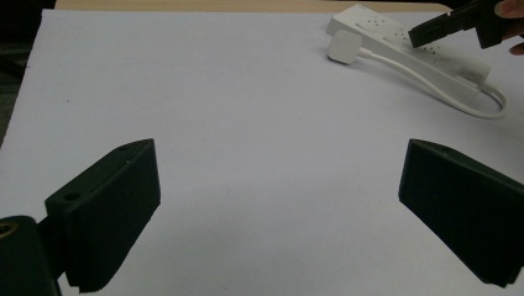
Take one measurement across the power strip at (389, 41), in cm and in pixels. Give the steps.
Actual span ≈ 21.0 cm
Edge pixels: (337, 15), (481, 87)
Span in the image = sqrt((481 - 337)^2 + (87 - 15)^2) = 161 px
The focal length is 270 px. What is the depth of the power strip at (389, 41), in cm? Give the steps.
Distance = focal length * actual span / span in the image = 270 * 21.0 / 161 = 35.2 cm
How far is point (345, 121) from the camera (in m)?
0.281
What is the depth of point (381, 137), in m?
0.274
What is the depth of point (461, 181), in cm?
7.6
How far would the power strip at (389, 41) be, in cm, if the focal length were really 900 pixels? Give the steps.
Distance = focal length * actual span / span in the image = 900 * 21.0 / 161 = 117.4 cm
